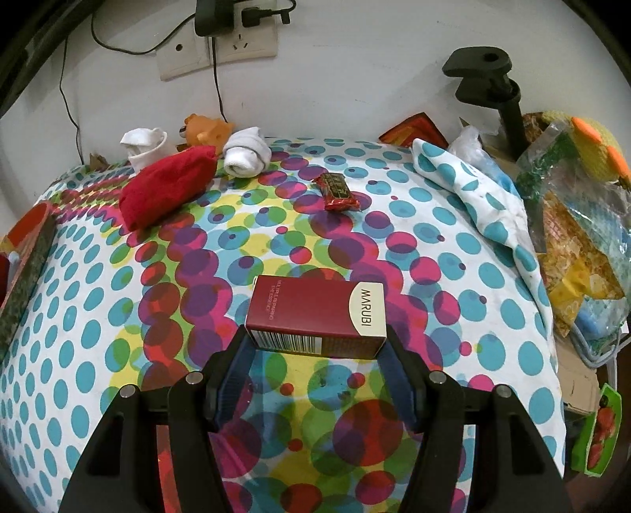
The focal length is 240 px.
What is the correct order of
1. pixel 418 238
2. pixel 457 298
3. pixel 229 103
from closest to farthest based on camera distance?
pixel 457 298 < pixel 418 238 < pixel 229 103

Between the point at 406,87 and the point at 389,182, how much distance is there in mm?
142

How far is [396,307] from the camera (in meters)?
0.14

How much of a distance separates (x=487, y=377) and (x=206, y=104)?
1.343 feet

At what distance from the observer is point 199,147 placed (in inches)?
7.26

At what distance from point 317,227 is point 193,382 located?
137 mm

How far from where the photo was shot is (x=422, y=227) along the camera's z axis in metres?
0.18

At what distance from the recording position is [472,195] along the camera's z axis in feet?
0.56

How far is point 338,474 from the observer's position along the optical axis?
80mm

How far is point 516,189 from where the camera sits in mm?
200

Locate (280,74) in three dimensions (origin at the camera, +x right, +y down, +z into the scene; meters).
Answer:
(-0.042, -0.234, 0.225)

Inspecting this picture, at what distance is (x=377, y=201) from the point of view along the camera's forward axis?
7.84 inches

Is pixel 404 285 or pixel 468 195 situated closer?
pixel 404 285

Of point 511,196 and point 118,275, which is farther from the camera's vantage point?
point 511,196

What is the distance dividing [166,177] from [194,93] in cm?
17.9

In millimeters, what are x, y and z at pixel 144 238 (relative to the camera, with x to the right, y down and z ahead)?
(-152, -26, 177)

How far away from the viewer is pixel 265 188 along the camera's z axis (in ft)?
0.70

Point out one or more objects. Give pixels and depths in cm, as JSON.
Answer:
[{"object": "maroon MARUBI box", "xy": [318, 314], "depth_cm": 10.3}, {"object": "dotted tablecloth", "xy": [454, 245], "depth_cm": 16.8}]
